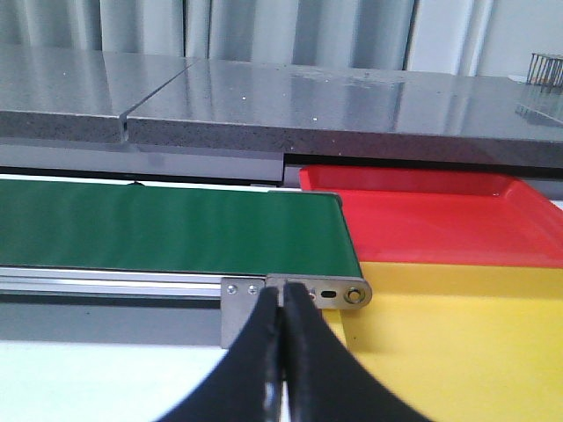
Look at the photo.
The along-axis distance from the fingertips to the yellow tray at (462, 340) works out to 20.5 cm.
The planar move that aligns the end effector with the yellow tray is 14.9 cm to the right and 16.7 cm down.
